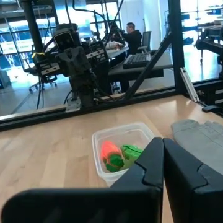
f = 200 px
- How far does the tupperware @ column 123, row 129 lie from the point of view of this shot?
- 0.459 meters.
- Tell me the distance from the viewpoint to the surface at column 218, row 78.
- 0.793 meters.
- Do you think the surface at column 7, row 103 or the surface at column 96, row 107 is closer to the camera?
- The surface at column 96, row 107.
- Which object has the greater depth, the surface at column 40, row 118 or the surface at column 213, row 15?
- The surface at column 213, row 15.
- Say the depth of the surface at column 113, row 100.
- 0.761 meters.
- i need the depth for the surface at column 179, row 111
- 0.605 meters.
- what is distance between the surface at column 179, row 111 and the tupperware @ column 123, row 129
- 0.239 meters.
